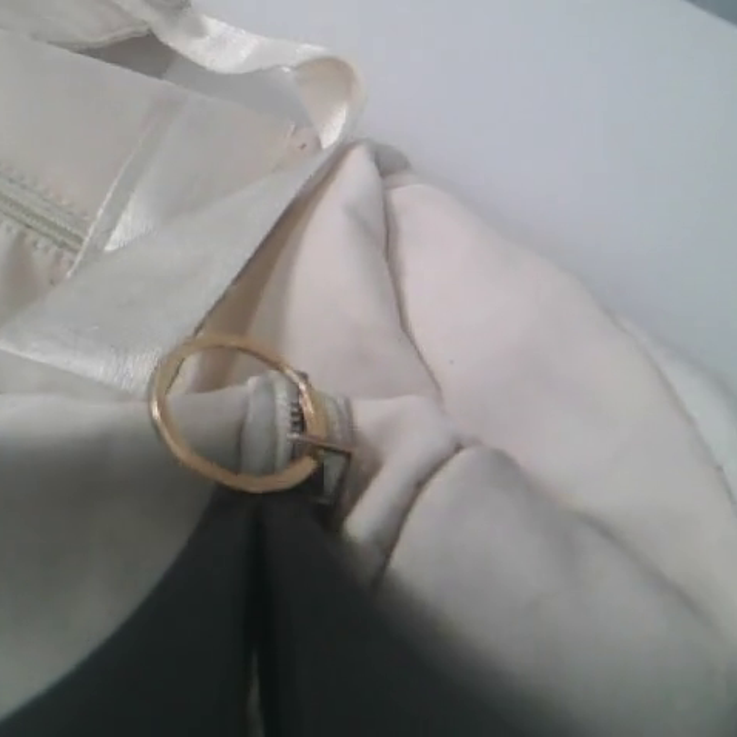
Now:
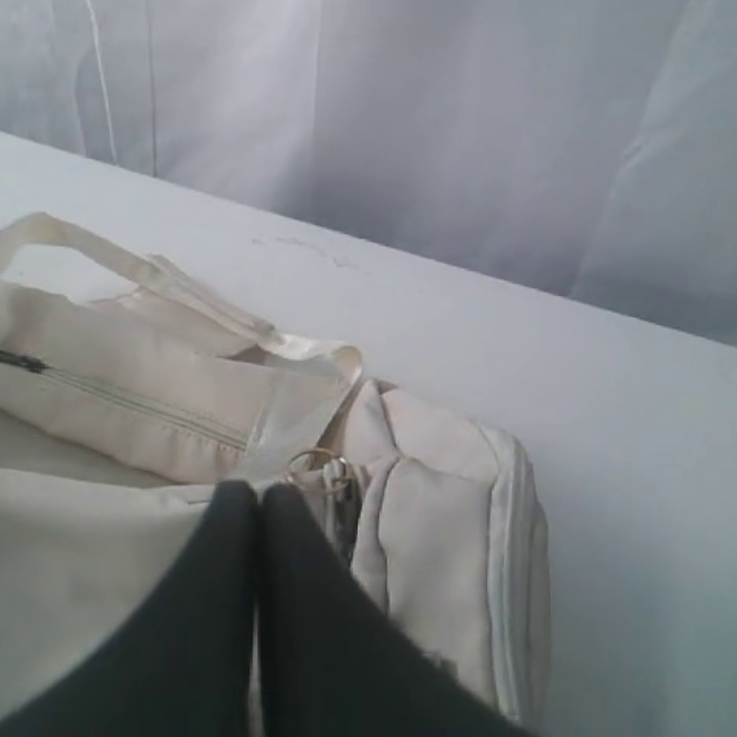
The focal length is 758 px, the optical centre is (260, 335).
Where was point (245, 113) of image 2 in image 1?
out of view
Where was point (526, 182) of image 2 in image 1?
out of view
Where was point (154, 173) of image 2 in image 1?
out of view
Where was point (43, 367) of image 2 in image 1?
out of view
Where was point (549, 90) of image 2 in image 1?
out of view
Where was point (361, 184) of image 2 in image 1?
out of view
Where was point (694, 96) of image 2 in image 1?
out of view
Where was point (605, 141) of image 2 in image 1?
out of view
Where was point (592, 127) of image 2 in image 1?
out of view
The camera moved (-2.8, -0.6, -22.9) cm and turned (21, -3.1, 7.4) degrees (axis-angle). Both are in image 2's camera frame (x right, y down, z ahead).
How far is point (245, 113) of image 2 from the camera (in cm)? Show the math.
In image 1: out of view, so can't triangulate
Depth by eye ≈ 63.6 cm
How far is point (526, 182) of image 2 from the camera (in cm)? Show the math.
In image 1: out of view, so can't triangulate
Depth by eye ≈ 56.6 cm
